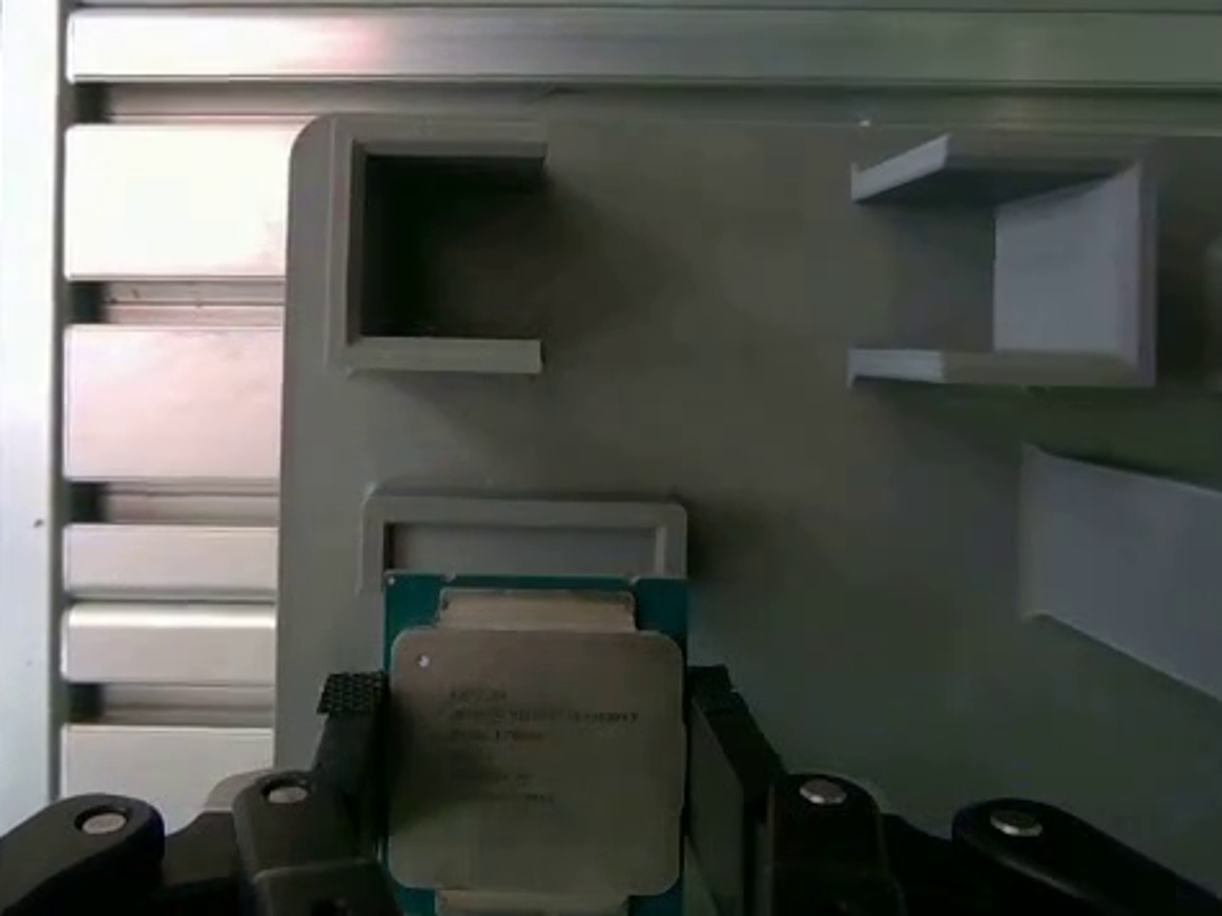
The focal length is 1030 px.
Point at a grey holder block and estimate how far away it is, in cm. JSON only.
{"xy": [1068, 204], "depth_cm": 16.9}
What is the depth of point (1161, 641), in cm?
15.6
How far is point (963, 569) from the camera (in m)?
0.193
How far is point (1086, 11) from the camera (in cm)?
20.1
